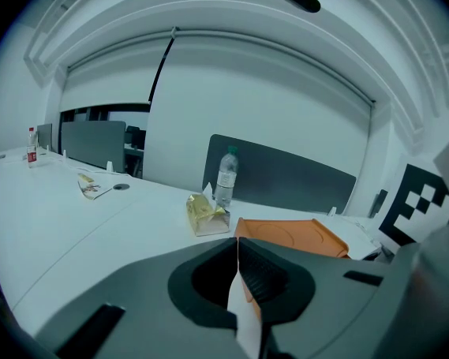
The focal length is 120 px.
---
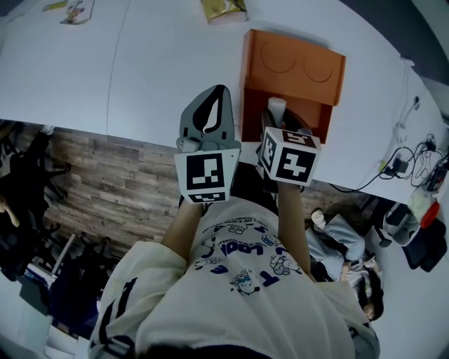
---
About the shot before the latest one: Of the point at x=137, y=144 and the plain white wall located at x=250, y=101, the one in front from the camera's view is the plain white wall located at x=250, y=101.
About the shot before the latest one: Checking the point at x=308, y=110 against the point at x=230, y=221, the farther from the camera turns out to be the point at x=308, y=110.
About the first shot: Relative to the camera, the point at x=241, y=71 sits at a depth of 59.9 centimetres.
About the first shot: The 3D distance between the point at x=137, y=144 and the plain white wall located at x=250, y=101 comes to 155.1 centimetres.
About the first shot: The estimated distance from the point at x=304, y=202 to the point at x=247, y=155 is 37.3 centimetres.
